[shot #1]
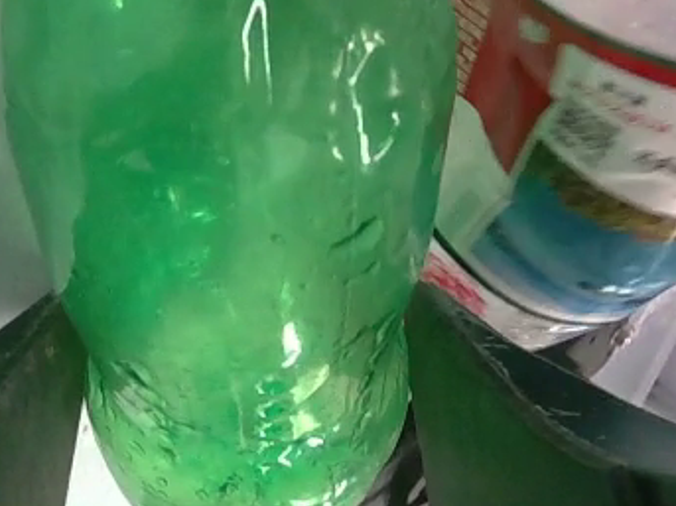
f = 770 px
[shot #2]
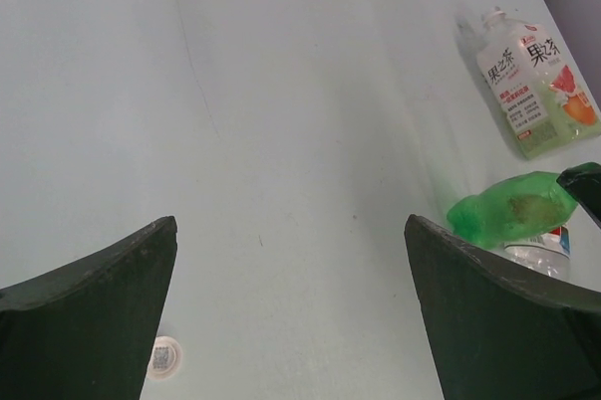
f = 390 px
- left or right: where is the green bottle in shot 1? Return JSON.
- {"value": "left"}
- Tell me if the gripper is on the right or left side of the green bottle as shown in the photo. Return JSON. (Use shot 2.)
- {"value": "left"}
